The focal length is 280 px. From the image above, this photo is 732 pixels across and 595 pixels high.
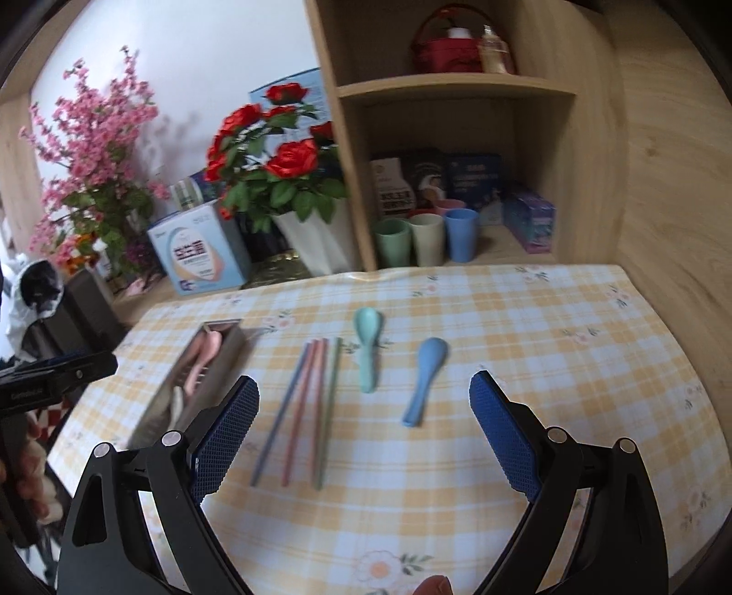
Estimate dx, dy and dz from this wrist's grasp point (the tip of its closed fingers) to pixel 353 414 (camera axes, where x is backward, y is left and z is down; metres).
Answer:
(-0.181, 0.010, 0.090)

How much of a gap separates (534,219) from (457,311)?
31.2 centimetres

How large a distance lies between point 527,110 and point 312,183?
547 mm

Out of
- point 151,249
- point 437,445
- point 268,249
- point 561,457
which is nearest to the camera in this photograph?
point 561,457

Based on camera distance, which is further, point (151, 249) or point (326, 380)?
point (151, 249)

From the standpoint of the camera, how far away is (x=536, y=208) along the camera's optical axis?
49.7cm

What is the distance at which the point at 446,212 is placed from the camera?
1.853 feet

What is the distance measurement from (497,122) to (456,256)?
431 mm

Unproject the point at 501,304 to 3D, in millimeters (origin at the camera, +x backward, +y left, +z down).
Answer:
(-412, -224, 0)

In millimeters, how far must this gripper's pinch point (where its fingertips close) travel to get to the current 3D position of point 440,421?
194

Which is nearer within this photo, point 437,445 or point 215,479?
point 215,479

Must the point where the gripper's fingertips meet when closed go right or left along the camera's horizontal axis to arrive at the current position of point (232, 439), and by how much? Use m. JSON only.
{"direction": "left", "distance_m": 0.047}

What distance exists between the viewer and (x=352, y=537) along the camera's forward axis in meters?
0.19

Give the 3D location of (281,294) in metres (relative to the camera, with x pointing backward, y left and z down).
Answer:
(-0.570, 0.165, -0.021)

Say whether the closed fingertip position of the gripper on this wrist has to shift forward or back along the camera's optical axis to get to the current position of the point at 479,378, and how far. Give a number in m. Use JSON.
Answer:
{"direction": "back", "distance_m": 0.026}

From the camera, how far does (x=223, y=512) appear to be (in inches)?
8.57

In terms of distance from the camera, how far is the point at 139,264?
0.91 m

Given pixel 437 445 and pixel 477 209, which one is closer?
pixel 437 445

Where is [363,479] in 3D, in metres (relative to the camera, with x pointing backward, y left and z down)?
(-0.241, -0.002, 0.173)

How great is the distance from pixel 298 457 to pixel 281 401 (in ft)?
0.29

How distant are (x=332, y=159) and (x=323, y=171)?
48mm

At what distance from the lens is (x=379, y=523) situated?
7.87 inches

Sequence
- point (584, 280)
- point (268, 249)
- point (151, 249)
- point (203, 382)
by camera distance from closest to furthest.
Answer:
point (203, 382) → point (584, 280) → point (268, 249) → point (151, 249)

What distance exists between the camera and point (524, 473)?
0.06 m

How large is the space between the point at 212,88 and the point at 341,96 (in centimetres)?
65.5

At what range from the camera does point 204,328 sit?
0.46m

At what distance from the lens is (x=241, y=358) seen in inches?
16.87
